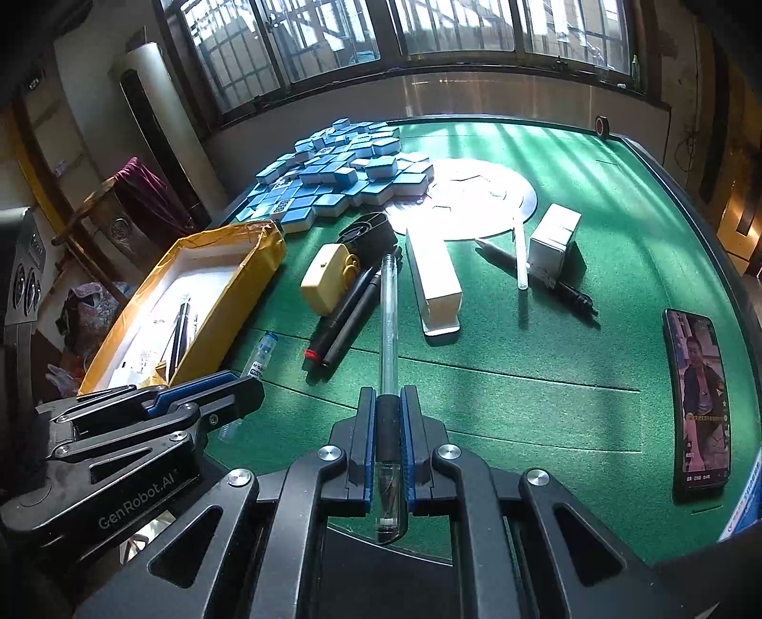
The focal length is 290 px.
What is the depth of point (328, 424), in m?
0.204
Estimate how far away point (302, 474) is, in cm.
6.8
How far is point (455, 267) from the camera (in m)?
0.275
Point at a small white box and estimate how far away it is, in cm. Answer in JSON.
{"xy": [435, 280], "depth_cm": 24.0}
